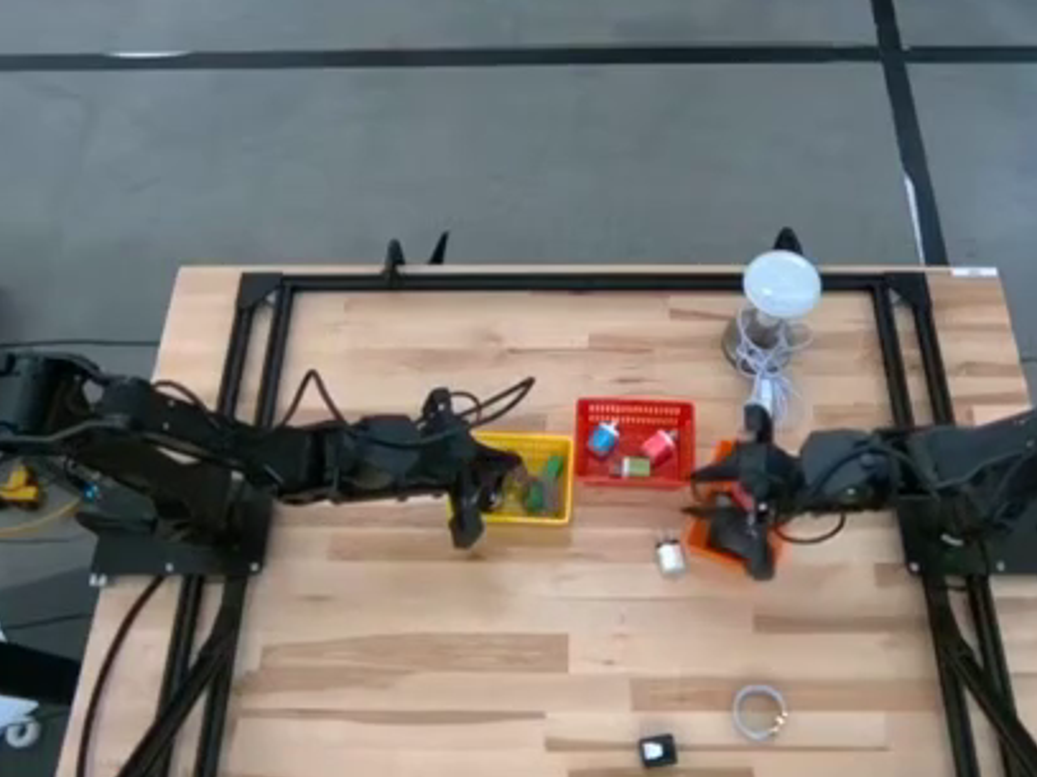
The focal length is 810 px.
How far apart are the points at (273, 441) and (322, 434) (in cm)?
6.2
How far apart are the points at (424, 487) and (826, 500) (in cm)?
42.0
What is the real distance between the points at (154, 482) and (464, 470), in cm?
31.8
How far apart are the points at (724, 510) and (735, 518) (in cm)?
2.1
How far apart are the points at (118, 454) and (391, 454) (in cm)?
26.4
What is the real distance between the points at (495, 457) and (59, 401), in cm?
43.5
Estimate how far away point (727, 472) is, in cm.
88.2
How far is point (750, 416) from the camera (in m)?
0.866
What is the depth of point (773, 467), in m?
0.791
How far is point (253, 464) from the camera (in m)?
0.790
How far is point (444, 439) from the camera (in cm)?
85.0
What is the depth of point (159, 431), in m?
0.715
